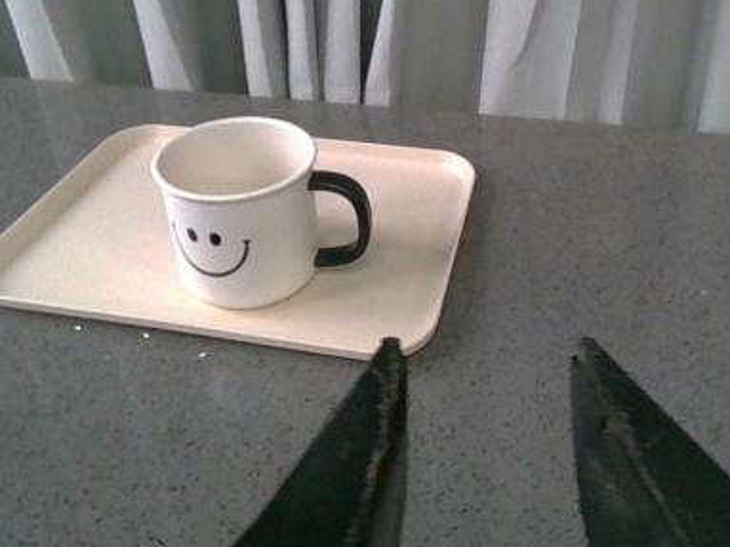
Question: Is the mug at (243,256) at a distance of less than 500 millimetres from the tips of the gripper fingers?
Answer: yes

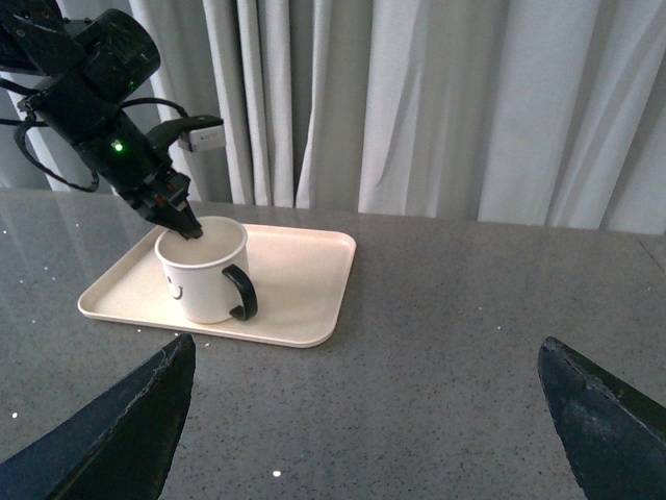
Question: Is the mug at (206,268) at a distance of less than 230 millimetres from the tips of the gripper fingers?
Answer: no

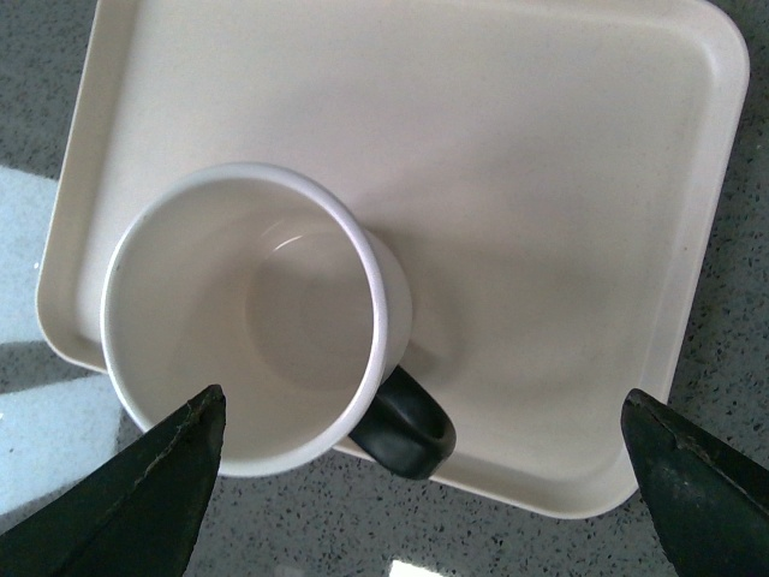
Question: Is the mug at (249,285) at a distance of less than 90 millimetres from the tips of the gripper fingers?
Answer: no

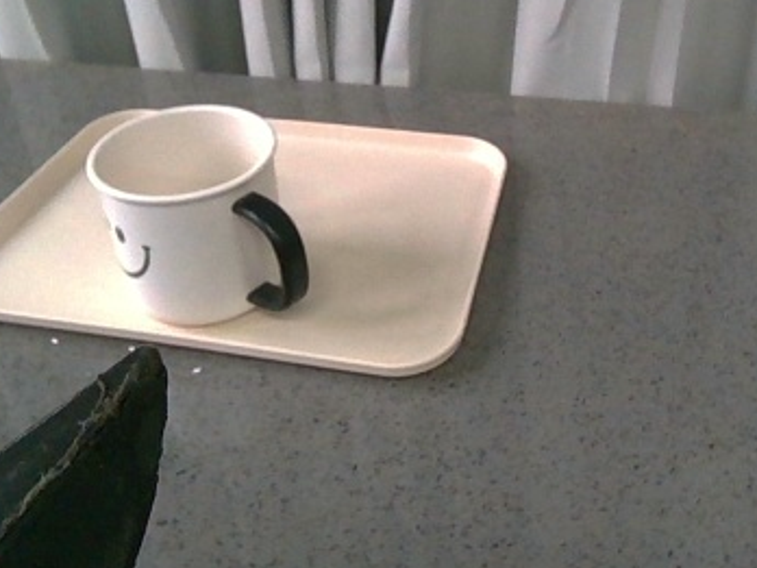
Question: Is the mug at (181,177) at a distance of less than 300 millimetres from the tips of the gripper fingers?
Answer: no

